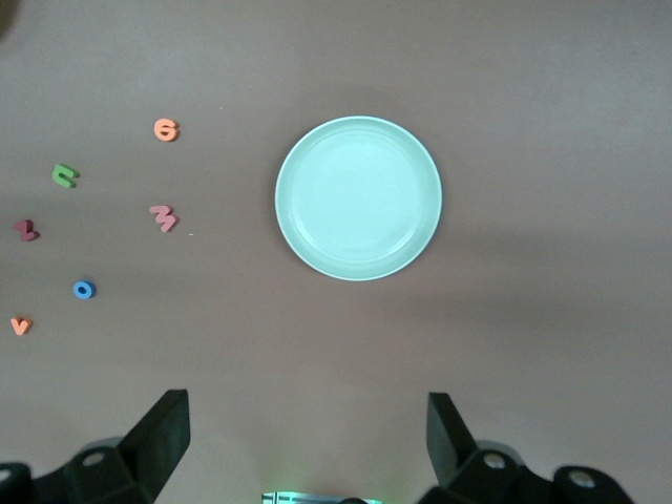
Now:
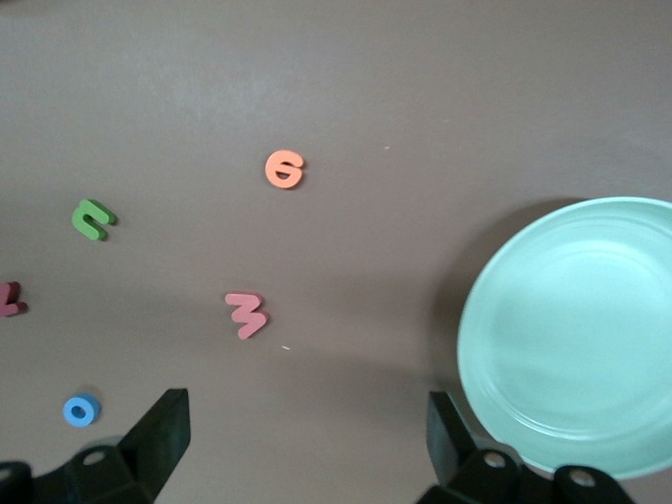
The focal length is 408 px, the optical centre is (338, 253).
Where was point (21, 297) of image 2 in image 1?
[34, 228]
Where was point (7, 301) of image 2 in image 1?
[27, 231]
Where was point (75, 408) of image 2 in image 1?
[80, 288]
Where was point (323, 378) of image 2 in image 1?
[216, 249]
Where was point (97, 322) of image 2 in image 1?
[81, 236]
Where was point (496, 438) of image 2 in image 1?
[310, 265]
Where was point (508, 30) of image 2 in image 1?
[274, 28]
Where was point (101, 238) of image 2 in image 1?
[72, 186]
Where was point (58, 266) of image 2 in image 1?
[51, 206]
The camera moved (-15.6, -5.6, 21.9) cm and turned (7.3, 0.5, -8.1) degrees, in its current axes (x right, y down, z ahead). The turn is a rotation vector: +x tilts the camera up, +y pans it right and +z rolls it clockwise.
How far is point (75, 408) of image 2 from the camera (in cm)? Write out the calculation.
In image 1: (80, 288)
Lens distortion: small
Corrected for the turn = (80, 288) rotated by (-7.3, -0.5, 8.1) degrees = (65, 303)
Shift in y = 303 − 408 = -105 px
Pixels from centre = 303 − 253 = 50 px
Depth = (focal length × move down − pixels from centre × move ahead) / shift = (408 × (-5.6) − 50 × 21.9) / (-105) = (-2284.8 − 1095) / (-105) = -3379.8 / (-105) = 32.2 cm
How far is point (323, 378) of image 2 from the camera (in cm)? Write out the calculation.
In image 1: (216, 249)
Lens distortion: small
Corrected for the turn = (216, 249) rotated by (-7.3, -0.5, 8.1) degrees = (210, 283)
Shift in x = 210 − 323 = -113 px
Pixels from centre = 210 − 338 = -128 px
Depth = (focal length × move right − pixels from centre × move ahead) / shift = (408 × (-15.6) − (-128) × 21.9) / (-113) = (-6364.8 − (-2803.2)) / (-113) = -3561.6 / (-113) = 31.5 cm
